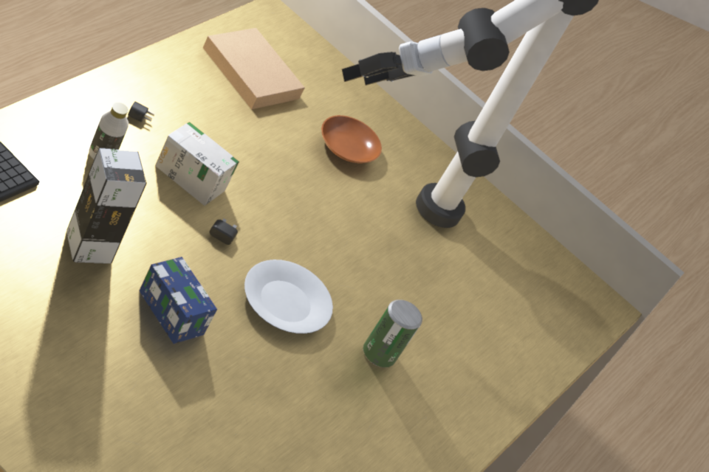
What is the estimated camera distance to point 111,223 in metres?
2.465

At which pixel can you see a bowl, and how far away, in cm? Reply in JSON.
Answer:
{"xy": [351, 139], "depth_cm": 303.9}

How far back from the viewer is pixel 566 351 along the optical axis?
2.867 m

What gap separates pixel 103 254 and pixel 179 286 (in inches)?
6.08

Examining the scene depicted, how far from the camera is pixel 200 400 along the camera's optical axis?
2.424m

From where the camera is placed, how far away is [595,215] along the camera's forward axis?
3.012 m

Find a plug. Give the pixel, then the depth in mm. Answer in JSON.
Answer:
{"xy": [224, 231], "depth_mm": 2675}

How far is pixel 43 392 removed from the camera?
2.309 meters

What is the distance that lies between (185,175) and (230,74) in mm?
359

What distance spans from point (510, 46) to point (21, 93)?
180.1 cm

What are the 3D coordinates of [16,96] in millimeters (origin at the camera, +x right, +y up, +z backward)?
(-883, 366, -3828)

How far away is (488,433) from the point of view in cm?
263.5

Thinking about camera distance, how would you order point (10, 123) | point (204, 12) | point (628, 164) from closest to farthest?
point (10, 123), point (204, 12), point (628, 164)

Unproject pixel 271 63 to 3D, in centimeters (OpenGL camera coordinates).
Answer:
(-17.3, 35.9, -305.1)

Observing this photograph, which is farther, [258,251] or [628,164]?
[628,164]

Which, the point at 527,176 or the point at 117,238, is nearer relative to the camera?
the point at 117,238

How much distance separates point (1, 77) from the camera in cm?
385.3

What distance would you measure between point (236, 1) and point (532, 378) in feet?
6.896

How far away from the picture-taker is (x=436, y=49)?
2.589 m
